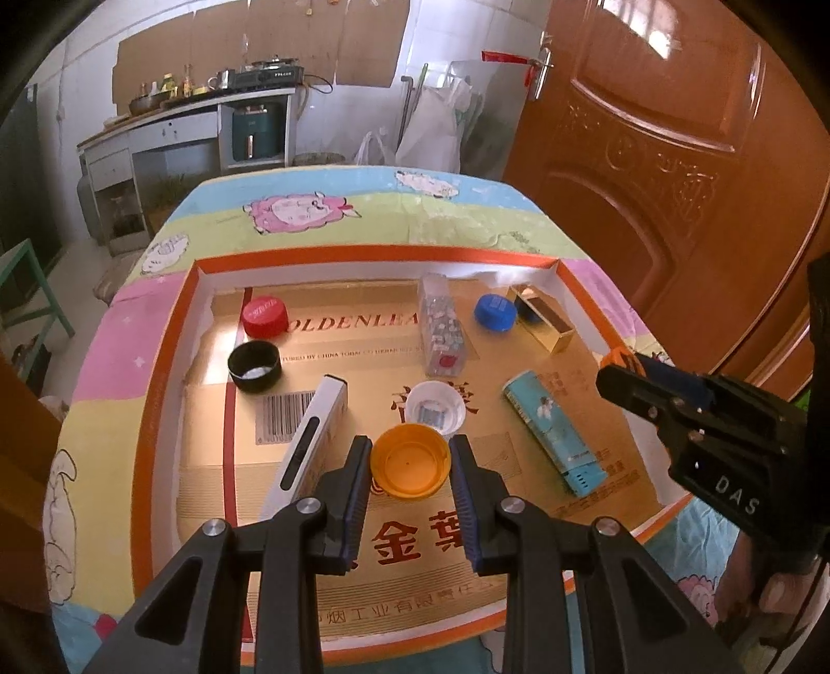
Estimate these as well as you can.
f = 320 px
| nearest pick (the pastel sheep-print cloth, the black cap at pixel (254,365)) | The black cap. |
| grip width for the blue cap at pixel (495,311) | 3 centimeters. |
| closest to lens, the teal box at pixel (552,433) or the white box at pixel (310,436) | The white box. |
